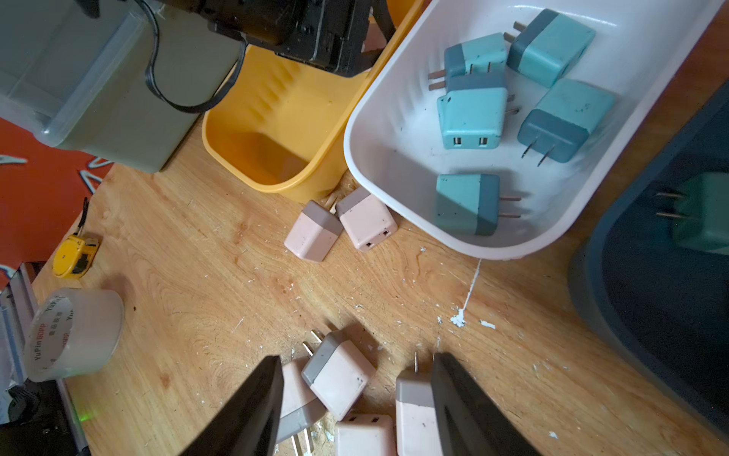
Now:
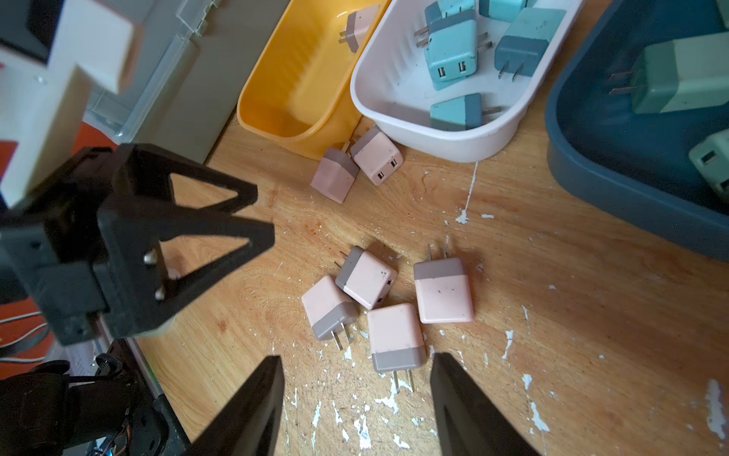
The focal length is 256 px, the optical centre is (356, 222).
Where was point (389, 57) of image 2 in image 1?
[395, 100]
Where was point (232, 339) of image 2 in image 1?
[175, 400]
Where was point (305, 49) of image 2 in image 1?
hidden
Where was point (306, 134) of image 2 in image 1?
[283, 186]
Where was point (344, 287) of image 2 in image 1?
[312, 385]
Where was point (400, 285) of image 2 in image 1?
[377, 386]
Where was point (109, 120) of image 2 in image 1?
[33, 110]
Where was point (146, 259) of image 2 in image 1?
moved
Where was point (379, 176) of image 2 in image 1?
[367, 244]
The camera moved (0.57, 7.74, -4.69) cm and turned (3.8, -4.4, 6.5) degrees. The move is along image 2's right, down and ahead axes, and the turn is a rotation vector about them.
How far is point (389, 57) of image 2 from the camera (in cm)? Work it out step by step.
Match in image 1: (395, 100)
Lens distortion: small, but non-square pixels can throw off triangulation
Depth ≈ 28.3 cm
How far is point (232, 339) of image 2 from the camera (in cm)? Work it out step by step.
Match in image 1: (175, 400)
Lens distortion: small, but non-square pixels can throw off triangulation
Depth ≈ 31.6 cm
